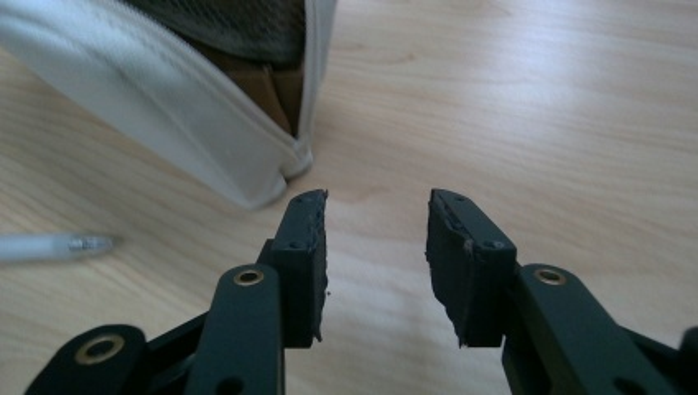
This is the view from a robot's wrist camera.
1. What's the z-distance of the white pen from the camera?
approximately 15.6 cm
